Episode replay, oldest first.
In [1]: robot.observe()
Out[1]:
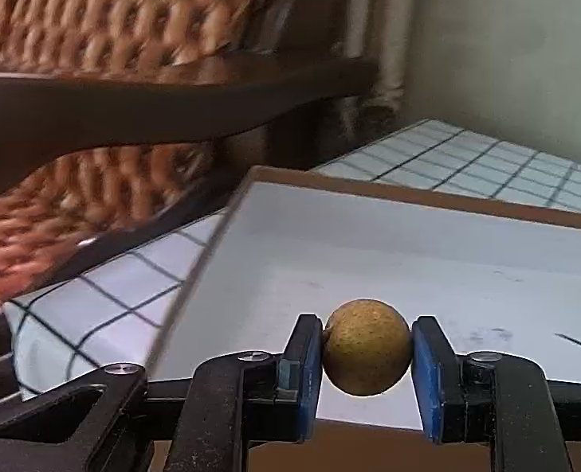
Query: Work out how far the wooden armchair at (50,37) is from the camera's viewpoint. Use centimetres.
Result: 76.4 centimetres
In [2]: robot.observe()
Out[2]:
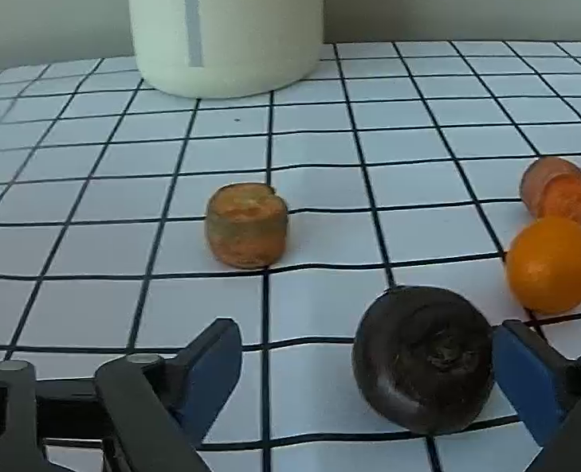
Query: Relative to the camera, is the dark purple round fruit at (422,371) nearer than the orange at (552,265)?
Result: yep
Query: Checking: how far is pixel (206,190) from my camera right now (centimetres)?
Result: 28.2 centimetres
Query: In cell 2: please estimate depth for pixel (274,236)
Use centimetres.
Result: 22.5 centimetres
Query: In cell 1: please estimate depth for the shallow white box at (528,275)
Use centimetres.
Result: 36.7 centimetres
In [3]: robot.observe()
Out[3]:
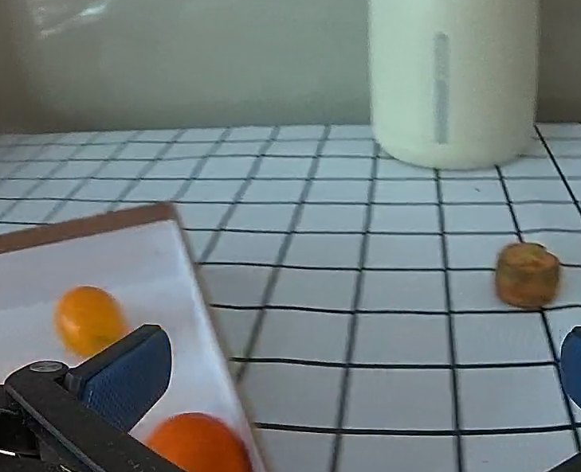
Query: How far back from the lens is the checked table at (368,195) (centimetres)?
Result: 40.9 centimetres
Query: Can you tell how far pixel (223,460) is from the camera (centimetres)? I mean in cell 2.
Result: 16.1 centimetres
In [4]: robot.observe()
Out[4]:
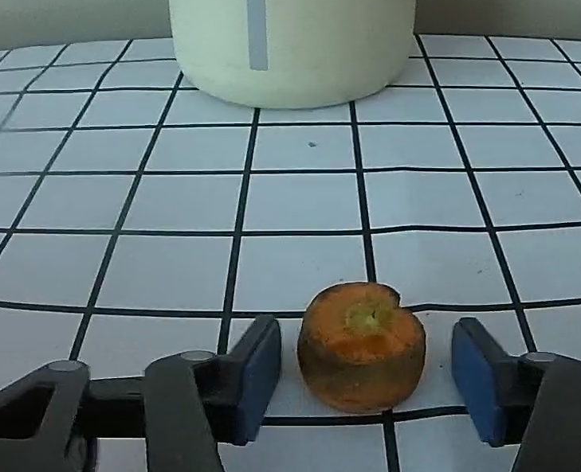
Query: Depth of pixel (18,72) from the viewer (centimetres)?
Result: 34.0 centimetres
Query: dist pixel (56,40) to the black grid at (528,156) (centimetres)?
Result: 34.0 centimetres
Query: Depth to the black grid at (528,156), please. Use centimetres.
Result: 25.1 centimetres
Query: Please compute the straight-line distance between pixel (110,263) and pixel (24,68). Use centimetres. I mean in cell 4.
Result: 20.9 centimetres
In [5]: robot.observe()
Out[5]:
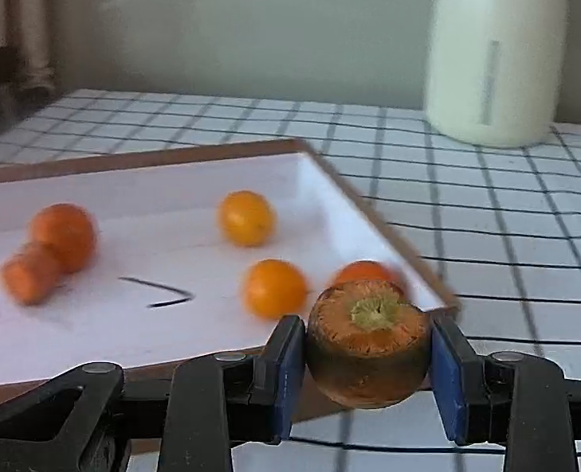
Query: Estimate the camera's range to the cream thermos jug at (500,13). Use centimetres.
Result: 47.8 centimetres
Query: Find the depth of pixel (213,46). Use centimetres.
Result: 67.9 centimetres
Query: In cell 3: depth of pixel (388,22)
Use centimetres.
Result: 40.2 centimetres
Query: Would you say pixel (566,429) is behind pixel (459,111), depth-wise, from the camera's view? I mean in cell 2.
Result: nope
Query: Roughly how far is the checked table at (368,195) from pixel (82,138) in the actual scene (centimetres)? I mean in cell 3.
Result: 31.8 centimetres
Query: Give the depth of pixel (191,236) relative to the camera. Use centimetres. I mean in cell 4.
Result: 21.8 centimetres
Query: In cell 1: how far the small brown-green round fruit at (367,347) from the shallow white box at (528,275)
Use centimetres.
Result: 27.5 centimetres
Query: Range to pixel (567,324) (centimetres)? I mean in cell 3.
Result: 26.6 centimetres
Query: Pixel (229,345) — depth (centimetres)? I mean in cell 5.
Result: 29.0 centimetres
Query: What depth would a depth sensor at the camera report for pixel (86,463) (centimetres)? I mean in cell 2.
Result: 15.5 centimetres
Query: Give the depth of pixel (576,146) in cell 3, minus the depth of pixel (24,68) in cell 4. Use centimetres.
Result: 10.4 centimetres
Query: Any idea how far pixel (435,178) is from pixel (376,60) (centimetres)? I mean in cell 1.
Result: 25.6 centimetres
